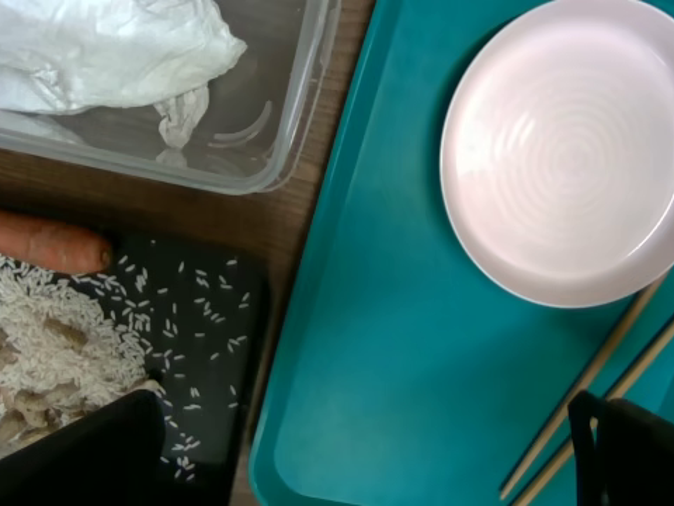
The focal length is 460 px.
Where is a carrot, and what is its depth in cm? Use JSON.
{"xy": [58, 246], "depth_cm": 24.3}
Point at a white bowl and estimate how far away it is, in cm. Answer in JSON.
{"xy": [584, 146], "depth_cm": 29.2}
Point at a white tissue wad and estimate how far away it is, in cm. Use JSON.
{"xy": [69, 56], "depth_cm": 21.7}
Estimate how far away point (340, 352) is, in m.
0.30
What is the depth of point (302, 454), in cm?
31.6
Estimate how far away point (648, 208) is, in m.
0.30
